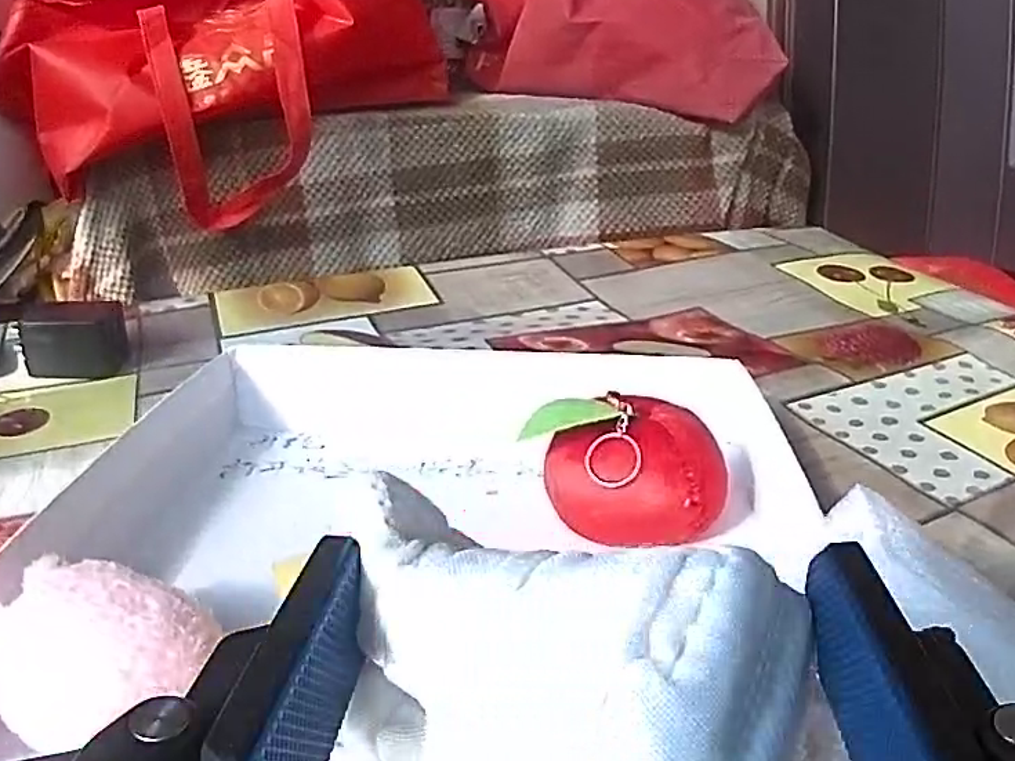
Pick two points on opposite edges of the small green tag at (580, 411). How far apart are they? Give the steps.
Real size ≈ 3.4 cm
Edges: (523, 425), (615, 403)
Apparent size = √((615 − 523)² + (425 − 403)²) = 95 px
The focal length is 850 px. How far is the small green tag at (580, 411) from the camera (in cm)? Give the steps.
Depth = focal length × real size ÷ apparent size = 850 × 3.4 ÷ 95 = 30.4 cm
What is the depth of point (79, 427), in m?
0.400
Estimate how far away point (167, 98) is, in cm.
62.3
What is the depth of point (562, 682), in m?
0.094
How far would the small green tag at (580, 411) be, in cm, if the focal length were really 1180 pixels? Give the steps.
Depth = focal length × real size ÷ apparent size = 1180 × 3.4 ÷ 95 = 42.2 cm
